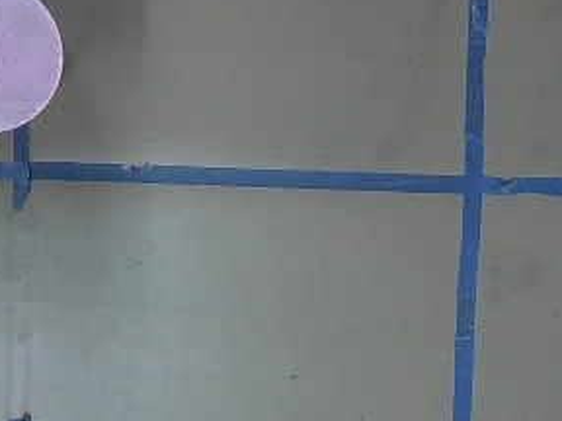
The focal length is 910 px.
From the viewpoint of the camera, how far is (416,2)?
48.2 cm

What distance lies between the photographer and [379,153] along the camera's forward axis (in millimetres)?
490

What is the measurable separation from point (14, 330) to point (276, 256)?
5.93 inches

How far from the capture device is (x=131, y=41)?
1.636 feet

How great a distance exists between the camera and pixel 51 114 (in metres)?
0.506

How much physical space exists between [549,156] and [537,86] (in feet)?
0.126

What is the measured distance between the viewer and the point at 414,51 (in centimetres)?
48.4

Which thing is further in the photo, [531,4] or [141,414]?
[141,414]

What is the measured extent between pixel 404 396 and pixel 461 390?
0.031 m

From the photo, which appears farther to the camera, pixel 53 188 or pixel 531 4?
pixel 53 188

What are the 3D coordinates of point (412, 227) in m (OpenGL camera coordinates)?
(0.072, -0.009, -0.491)

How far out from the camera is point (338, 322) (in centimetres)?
49.9

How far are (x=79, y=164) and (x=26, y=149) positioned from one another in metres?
0.030

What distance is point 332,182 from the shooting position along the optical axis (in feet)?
1.620

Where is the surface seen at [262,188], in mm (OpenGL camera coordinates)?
(-10, 12, -498)

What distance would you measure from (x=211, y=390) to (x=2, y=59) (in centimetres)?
20.9

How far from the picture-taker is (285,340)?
503 mm

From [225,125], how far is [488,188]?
0.147 meters

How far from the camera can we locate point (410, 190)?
0.490 m

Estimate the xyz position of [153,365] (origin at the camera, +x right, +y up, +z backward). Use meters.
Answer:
(-0.070, -0.086, -0.511)
